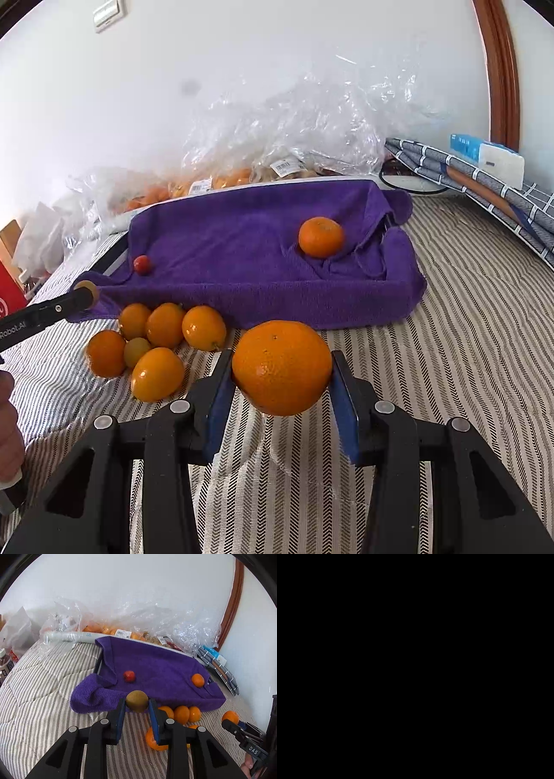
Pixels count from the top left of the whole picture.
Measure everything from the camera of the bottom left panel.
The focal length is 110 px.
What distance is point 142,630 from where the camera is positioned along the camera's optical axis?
1.333ft

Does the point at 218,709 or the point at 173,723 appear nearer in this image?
the point at 173,723

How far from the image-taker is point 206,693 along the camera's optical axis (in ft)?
0.833

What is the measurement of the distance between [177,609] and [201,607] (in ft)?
0.578

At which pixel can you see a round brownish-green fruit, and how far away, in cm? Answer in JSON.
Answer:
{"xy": [137, 701], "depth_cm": 11.2}

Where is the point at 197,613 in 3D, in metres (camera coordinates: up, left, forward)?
(0.299, -0.299, 0.402)

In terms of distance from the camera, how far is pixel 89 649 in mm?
281

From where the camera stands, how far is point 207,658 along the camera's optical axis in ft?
1.314

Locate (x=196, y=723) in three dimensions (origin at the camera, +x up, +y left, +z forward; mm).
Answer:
(-102, -122, 178)

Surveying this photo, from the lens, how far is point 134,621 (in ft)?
1.307

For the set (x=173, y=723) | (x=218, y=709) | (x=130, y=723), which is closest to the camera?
(x=173, y=723)

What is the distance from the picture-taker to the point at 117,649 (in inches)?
11.23

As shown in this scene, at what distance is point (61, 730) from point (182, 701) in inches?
7.84

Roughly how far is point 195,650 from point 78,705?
437 mm

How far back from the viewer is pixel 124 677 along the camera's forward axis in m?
0.209

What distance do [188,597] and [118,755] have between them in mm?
638

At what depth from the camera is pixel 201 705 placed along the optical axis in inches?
7.40

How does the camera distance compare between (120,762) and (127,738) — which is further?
(127,738)
